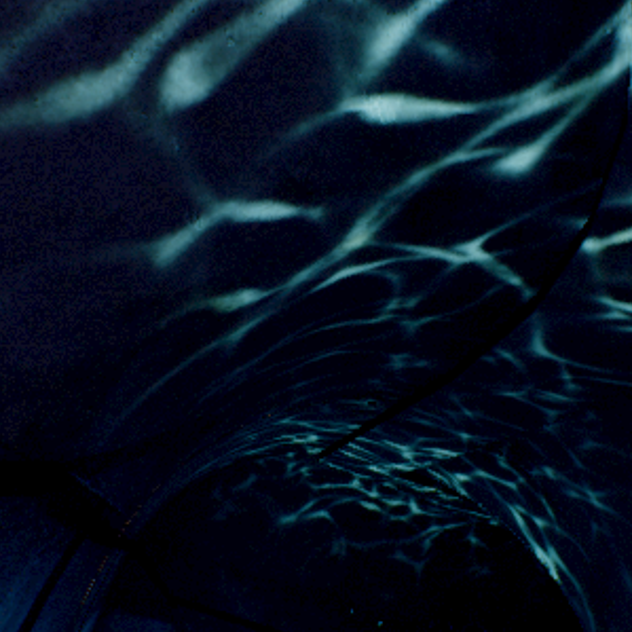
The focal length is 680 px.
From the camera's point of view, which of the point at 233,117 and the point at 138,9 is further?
the point at 233,117

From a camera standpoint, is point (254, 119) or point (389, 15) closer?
point (389, 15)

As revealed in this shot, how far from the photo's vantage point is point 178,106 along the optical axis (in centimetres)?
195

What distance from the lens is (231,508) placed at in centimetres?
944

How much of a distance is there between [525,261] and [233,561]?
25.2 feet

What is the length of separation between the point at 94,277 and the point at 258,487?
7.58 metres

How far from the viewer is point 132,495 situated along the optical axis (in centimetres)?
398

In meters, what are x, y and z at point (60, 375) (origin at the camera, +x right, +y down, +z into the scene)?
(-0.84, 0.20, 2.23)

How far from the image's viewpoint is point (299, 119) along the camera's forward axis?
2138 mm

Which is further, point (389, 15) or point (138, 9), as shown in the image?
point (389, 15)

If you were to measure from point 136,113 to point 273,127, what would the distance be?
0.42 metres

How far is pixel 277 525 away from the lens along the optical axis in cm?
950

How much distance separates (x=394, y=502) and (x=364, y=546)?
984mm

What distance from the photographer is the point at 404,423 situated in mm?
5895

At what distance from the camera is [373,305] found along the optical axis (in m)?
3.48

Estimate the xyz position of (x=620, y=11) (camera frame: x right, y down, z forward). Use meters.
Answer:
(0.87, -0.86, 1.97)

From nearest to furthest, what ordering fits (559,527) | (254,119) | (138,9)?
(138,9) < (254,119) < (559,527)

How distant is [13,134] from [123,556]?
675 centimetres

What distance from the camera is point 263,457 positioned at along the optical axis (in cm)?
890

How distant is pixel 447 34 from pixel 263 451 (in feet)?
22.2

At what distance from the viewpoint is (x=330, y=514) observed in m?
9.40

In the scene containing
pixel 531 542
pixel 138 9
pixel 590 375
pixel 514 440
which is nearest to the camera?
pixel 138 9

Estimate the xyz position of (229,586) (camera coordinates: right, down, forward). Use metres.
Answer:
(-1.23, 3.87, 9.45)
